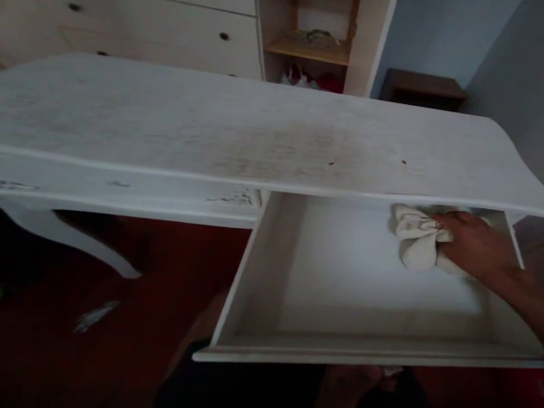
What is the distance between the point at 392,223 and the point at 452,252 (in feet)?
0.419

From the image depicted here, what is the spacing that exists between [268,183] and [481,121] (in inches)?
20.74

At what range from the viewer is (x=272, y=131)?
0.474 meters

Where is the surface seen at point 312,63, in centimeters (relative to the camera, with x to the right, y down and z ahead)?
(23.5, -120.0, 164.2)

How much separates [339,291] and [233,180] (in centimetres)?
26.4

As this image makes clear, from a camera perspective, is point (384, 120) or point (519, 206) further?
point (384, 120)

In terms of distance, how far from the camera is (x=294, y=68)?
154.1cm

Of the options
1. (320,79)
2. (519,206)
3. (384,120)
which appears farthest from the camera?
(320,79)

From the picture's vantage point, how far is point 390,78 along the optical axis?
4.766ft

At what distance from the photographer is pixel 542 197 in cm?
32.8

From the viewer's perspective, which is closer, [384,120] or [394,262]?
[394,262]

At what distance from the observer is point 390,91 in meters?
1.447

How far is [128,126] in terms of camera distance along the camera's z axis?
19.19 inches

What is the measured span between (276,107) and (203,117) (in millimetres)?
138

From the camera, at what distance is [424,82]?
136.2 centimetres

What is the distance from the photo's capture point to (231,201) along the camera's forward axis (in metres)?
0.492

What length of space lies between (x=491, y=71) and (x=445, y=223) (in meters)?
1.529

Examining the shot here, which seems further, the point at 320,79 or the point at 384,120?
the point at 320,79

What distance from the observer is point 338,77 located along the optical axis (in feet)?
5.314

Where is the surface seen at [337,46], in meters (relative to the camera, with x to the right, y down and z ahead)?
(0.307, -1.080, 1.256)

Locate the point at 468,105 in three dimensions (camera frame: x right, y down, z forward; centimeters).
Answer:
(119.5, -82.0, 133.8)

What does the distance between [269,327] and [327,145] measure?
36.3cm

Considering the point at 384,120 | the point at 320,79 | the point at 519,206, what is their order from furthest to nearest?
the point at 320,79
the point at 384,120
the point at 519,206
